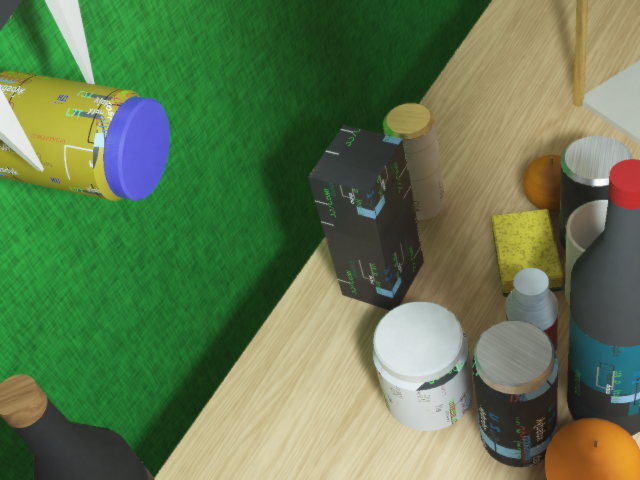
Which one is closer to the lens, the jar near (423, 365) or the sponge near (526, 247), in this image? Reply in plain English.
Answer:
The jar is in front.
Roughly how far is the surface at (545, 432) from the jar near (423, 365) in the actual scene? Use cm. Reply in plain English.
Answer:
11.6 cm or so.
Kindly provide the distance between the box near (368, 216) and the sponge near (526, 247). Use cm. Reply in plain English.
Answer:
Just about 19.7 cm.
Please report the distance between the lens and the box near (368, 216). Use cm. Reply in plain English.
Answer:
The box near (368, 216) sits about 82.7 cm away.
In this picture, how far from the camera is the surface at (539, 407)? Use cm. Reply in plain English.
Answer:
Depth: 72.5 cm.
How long would a straight line from the surface at (141, 469) to the surface at (539, 407) be? Use cm. Reply in plain English.
Answer:
My estimate is 31.6 cm.
